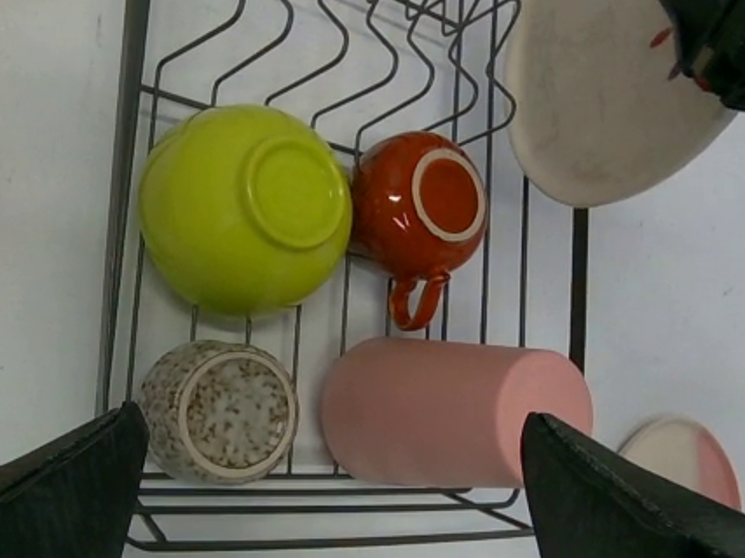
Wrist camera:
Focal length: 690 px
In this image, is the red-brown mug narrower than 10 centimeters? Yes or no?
Yes.

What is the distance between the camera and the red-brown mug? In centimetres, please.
35.5 centimeters.

